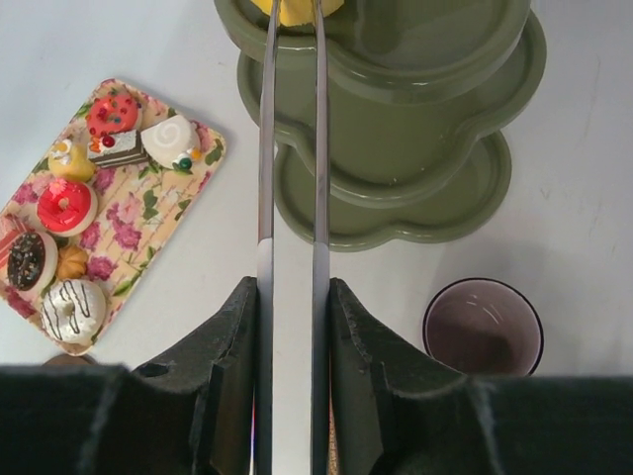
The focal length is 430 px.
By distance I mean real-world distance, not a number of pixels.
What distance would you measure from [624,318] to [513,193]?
15.1 centimetres

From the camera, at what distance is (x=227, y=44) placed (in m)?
0.546

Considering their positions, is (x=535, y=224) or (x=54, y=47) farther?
(x=54, y=47)

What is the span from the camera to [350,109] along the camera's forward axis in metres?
0.316

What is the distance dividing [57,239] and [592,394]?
56.5 centimetres

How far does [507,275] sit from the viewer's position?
0.425 m

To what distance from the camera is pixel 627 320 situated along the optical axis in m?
0.400

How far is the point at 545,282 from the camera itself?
418 mm

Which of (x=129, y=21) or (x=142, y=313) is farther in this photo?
(x=129, y=21)

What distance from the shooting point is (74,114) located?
0.550m

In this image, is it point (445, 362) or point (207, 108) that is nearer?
point (445, 362)

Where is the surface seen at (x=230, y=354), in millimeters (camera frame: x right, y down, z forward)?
(-17, 23, 82)

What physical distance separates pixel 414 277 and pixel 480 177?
0.407 feet

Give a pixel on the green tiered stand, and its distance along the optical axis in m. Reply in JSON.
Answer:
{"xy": [392, 129], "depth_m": 0.317}

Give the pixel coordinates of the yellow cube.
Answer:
(294, 10)

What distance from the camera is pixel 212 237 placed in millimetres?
477

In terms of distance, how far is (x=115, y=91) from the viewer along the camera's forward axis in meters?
0.533

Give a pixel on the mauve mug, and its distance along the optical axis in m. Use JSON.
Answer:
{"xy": [483, 327], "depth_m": 0.405}

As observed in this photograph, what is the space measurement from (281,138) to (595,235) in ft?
1.056

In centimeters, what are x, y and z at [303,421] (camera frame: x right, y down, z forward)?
(-1.3, 17.8, 41.2)
